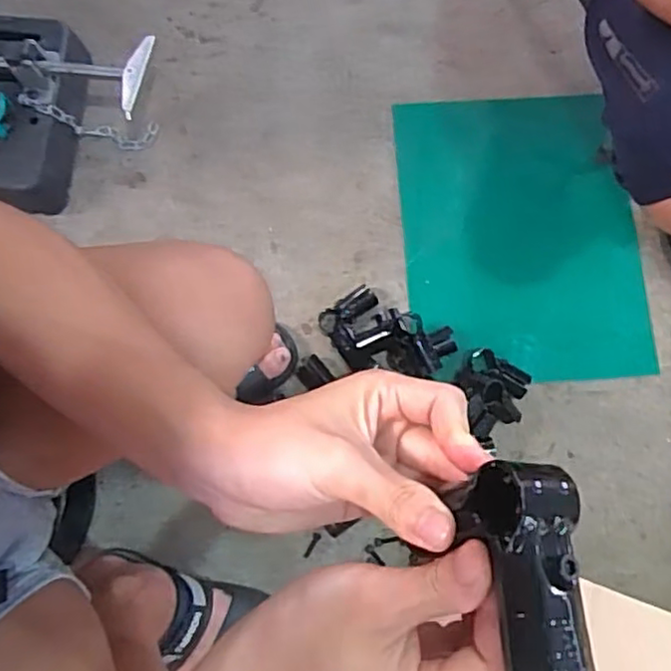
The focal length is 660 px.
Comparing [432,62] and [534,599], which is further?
[432,62]

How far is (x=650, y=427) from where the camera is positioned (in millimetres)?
816

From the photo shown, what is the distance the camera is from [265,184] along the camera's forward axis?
901 millimetres

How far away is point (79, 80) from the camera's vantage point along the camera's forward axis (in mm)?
864

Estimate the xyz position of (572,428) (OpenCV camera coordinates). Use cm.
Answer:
(30.2, 11.7, 82.2)

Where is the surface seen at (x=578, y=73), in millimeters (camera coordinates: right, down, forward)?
(353, -381, 910)

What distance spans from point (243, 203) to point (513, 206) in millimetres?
367

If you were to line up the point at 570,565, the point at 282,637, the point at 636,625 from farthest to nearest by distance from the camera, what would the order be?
the point at 636,625, the point at 282,637, the point at 570,565

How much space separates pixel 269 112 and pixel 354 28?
177mm

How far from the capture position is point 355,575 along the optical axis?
0.297 meters

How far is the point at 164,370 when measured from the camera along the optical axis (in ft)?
1.141

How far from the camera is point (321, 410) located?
1.057ft

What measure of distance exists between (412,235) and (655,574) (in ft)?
1.702

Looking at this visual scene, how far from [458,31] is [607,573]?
0.754 meters

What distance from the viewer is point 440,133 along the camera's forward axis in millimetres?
889

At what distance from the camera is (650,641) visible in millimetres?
667

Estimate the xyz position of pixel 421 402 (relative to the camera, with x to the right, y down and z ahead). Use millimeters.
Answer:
(42, 32, 318)

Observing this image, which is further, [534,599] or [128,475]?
[128,475]

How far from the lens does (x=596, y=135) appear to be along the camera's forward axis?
2.844 feet

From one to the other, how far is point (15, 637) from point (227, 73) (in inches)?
28.52

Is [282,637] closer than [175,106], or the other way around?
[282,637]

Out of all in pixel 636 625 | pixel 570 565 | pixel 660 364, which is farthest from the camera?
pixel 660 364

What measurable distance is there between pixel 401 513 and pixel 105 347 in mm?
179
